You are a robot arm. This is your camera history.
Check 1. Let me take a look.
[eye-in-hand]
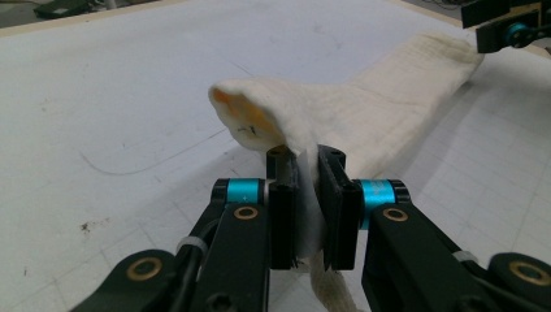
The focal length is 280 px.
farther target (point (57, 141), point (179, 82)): point (179, 82)
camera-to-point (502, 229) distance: 16.7 cm
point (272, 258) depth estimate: 8.1 cm
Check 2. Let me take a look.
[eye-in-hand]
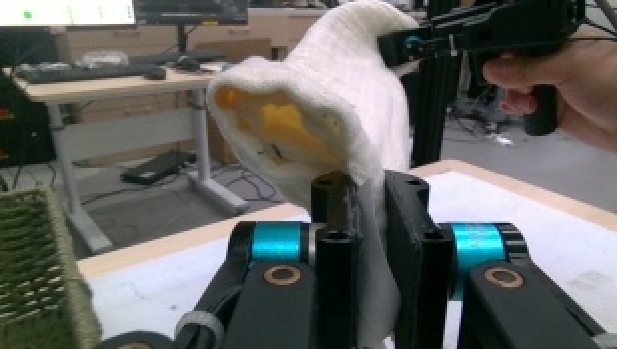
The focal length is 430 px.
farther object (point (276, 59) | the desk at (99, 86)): point (276, 59)
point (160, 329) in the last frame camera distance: 37.7 cm
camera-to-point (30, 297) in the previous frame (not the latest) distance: 11.9 cm
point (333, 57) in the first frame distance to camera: 30.2 cm
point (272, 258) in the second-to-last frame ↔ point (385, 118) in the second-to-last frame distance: 15.5 cm
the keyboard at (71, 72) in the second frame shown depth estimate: 149.1 cm
